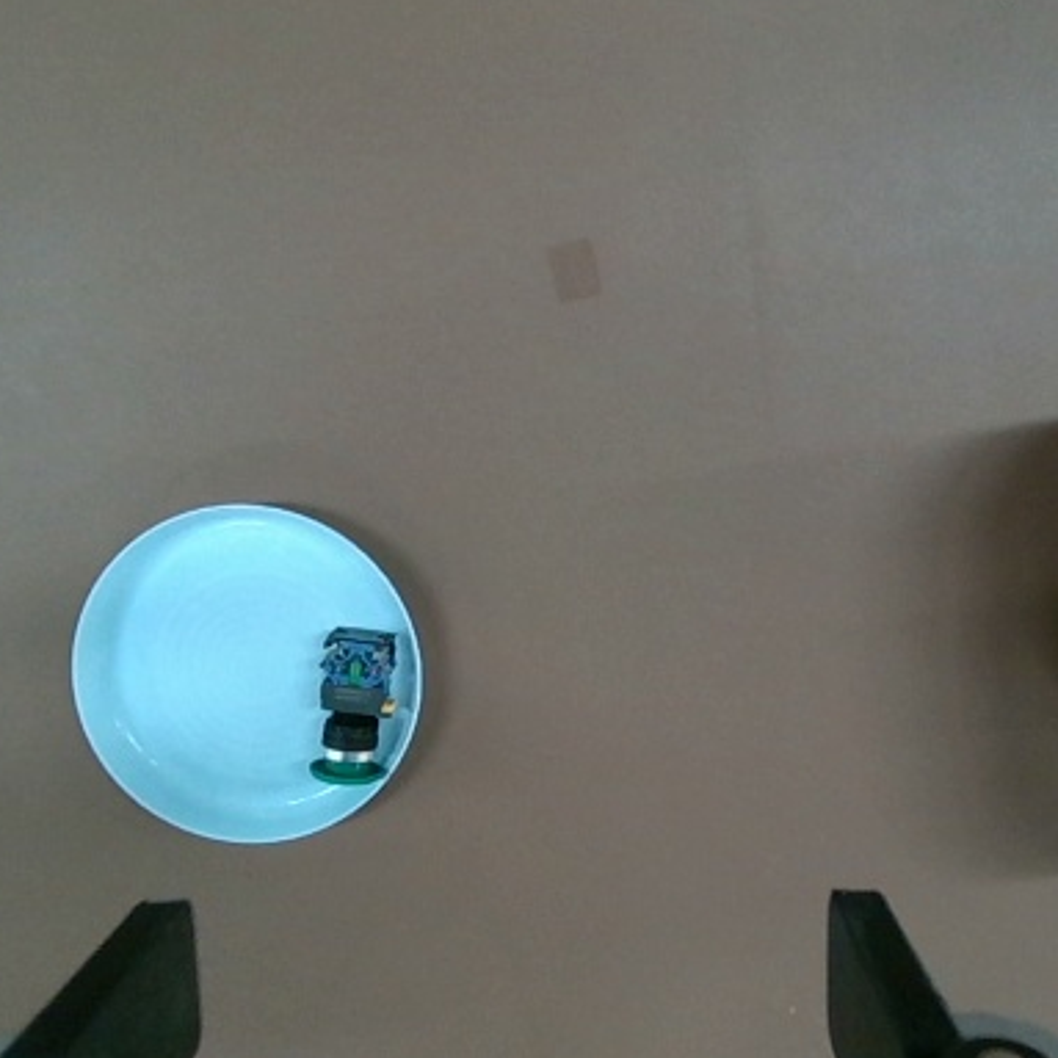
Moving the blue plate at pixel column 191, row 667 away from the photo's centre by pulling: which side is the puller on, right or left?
Left
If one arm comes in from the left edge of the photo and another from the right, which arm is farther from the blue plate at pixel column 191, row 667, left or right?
Right
